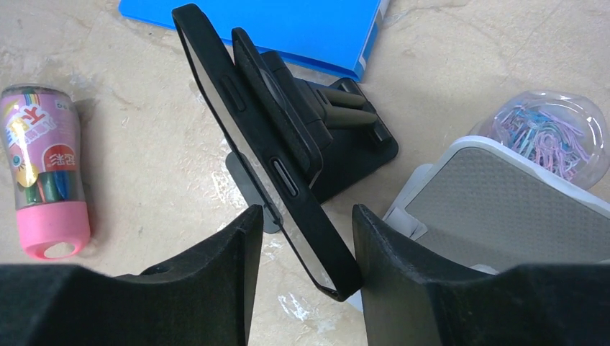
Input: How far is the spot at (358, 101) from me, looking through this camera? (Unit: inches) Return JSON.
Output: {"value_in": 7.6}
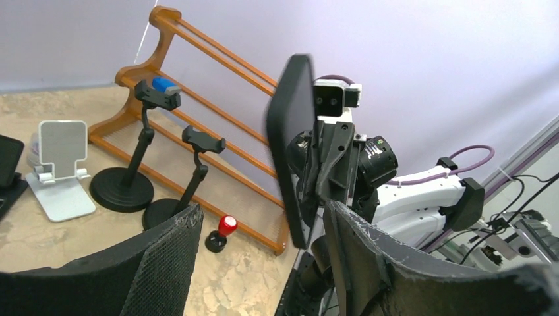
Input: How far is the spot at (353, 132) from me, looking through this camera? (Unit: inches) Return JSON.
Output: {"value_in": 13.0}
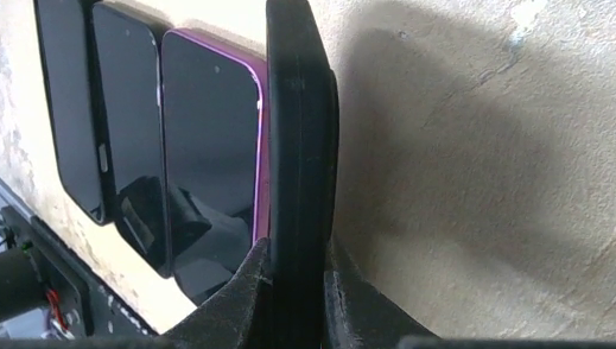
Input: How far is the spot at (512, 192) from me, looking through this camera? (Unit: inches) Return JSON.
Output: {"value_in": 5.5}
